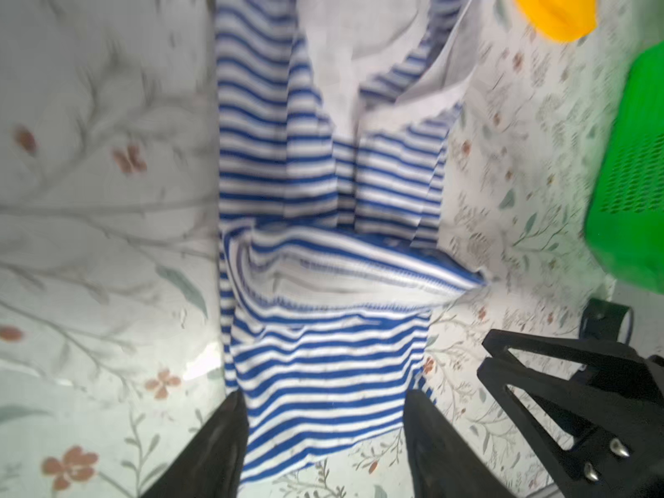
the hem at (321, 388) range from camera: 18.2 cm
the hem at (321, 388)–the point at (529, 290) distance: 30.4 cm
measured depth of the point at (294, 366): 17.2 cm
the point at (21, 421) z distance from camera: 11.6 cm
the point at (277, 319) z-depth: 14.8 cm
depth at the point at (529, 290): 34.7 cm
